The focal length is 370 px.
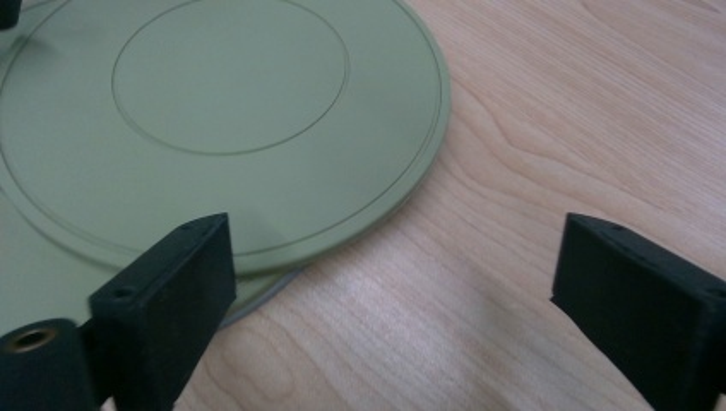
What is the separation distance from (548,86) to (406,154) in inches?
3.38

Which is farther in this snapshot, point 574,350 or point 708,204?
point 708,204

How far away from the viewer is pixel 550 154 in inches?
5.74

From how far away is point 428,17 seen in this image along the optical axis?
0.593 ft

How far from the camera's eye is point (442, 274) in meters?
0.120

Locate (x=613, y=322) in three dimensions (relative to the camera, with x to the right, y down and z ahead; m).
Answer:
(0.050, 0.023, 0.073)

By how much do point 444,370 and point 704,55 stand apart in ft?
0.665

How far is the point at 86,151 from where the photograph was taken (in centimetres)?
11.6

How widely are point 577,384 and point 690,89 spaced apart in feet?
0.494

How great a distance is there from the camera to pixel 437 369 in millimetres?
106

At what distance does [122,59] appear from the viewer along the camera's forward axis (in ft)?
0.439

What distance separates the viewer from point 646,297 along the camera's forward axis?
66mm

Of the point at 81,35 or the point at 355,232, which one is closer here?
the point at 355,232

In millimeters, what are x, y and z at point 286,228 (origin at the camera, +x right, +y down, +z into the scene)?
(-22, 7, 110)

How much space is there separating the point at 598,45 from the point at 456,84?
81mm

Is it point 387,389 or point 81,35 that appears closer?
point 387,389

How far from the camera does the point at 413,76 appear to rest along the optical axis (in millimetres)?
141

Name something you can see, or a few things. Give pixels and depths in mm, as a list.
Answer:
- top plate (223, 112): 127 mm
